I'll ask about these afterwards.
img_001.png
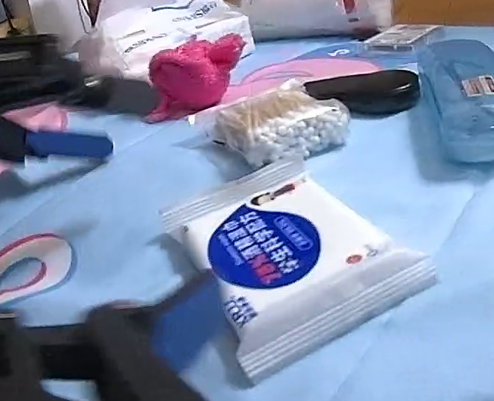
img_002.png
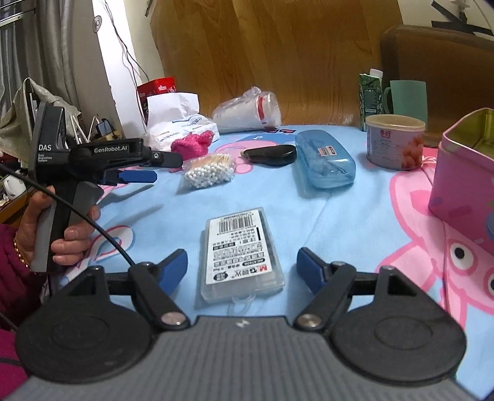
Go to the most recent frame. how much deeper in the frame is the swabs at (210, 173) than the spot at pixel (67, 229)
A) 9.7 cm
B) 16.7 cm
A)
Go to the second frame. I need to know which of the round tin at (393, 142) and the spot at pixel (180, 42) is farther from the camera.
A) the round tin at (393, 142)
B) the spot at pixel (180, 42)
B)
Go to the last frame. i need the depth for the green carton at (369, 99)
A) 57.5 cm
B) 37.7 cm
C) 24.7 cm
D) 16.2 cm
B)
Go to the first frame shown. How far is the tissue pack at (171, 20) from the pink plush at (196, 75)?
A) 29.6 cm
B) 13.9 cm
B)
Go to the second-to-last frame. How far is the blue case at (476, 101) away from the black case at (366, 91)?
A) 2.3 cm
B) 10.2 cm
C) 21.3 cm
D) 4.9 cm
B)
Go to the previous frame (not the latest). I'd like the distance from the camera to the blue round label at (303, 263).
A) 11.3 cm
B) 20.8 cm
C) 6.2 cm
B)
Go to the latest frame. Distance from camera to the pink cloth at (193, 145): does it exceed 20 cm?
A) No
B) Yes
B)
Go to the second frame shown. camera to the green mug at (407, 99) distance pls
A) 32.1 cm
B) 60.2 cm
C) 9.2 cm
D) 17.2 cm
A)
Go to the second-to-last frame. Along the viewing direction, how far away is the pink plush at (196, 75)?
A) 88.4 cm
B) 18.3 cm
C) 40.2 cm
C)
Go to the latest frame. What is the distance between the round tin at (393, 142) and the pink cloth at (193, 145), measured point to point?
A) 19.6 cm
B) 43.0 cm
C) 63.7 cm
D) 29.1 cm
D)
